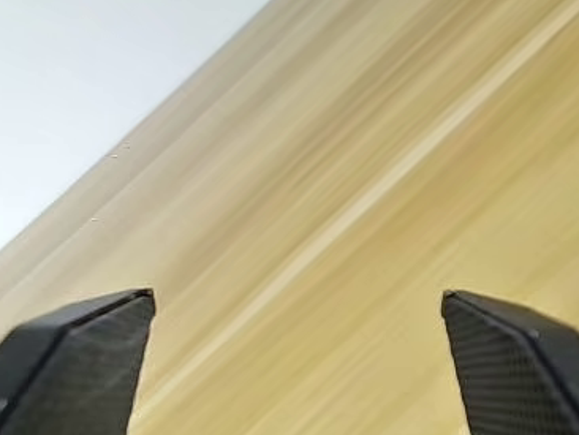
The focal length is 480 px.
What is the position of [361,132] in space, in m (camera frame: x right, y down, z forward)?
(0.044, -0.052, 0.296)

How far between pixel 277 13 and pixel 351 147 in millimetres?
367

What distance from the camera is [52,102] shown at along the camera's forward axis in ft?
1.847

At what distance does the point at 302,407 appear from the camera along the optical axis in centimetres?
18.0

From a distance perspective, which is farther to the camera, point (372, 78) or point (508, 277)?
point (372, 78)

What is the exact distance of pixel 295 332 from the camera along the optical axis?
0.209m

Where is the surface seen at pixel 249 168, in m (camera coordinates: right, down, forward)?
(-0.030, -0.036, 0.356)

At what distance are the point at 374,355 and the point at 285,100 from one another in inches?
10.84

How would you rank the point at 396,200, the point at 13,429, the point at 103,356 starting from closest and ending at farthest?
the point at 13,429, the point at 103,356, the point at 396,200

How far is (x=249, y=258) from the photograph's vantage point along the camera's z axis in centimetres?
27.2

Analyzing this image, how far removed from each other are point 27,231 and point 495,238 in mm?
553

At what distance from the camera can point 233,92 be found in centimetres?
49.5

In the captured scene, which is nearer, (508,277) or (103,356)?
(103,356)

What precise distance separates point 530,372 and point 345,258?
159 mm

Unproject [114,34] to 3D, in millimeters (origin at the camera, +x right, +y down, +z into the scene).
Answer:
(-199, -208, 561)

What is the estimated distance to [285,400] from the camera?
0.187m

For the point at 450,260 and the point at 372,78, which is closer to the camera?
the point at 450,260

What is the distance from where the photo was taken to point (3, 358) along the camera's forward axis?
6.4 cm

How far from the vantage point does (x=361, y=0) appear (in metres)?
0.458

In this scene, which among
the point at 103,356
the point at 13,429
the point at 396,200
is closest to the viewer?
the point at 13,429

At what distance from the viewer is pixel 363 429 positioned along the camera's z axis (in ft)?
0.523

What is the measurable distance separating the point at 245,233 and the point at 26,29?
0.408m
